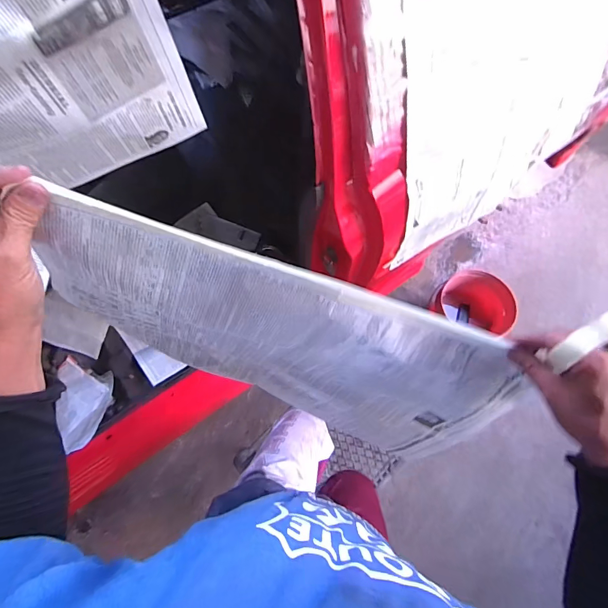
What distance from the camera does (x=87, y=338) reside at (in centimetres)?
133.2

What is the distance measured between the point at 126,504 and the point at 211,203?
4.457 ft

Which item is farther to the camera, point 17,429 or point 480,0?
point 480,0

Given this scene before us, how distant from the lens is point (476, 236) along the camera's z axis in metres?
2.122

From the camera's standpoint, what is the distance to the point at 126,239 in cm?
32.3

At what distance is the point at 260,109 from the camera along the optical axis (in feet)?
3.957

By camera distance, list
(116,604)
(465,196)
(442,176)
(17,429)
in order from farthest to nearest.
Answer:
(465,196), (442,176), (17,429), (116,604)

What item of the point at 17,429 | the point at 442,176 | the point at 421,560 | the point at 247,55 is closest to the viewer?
the point at 17,429

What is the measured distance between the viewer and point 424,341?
0.398 meters

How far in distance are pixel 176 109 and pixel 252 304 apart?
0.362 metres

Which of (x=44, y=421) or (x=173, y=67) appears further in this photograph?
(x=173, y=67)

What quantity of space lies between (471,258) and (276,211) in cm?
125.5

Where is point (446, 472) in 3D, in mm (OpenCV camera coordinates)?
(634, 750, 1693)

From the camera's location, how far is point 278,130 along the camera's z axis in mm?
1198

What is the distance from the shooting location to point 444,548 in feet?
5.402

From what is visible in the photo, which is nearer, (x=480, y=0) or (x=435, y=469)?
(x=480, y=0)

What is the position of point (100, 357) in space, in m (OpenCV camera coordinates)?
(-0.709, 0.187, 1.325)

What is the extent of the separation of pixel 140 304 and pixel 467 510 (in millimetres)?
1781

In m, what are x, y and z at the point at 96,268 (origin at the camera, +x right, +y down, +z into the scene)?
(-0.187, -0.032, 0.344)

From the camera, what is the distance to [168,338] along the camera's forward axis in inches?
19.32

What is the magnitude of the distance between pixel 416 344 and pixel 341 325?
89 mm

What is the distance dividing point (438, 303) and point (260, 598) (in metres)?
1.558

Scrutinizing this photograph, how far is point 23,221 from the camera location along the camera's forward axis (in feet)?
0.907
